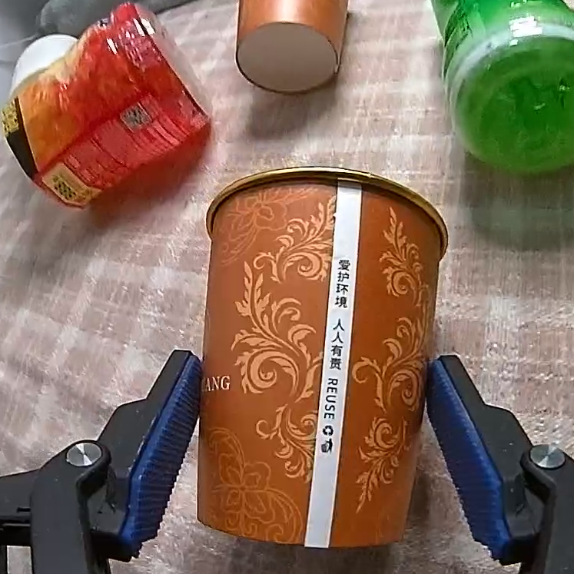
Q1. Not the length, the width: how wide is the brown paper cup at pixel (321, 261)? Round it.
A1. Side to side, the width of the brown paper cup at pixel (321, 261) is about 5 cm.

Q2. What's the camera depth reading for the brown paper cup at pixel (321, 261)? Round it.
A2. The distance between the lens and the brown paper cup at pixel (321, 261) is 10 cm.

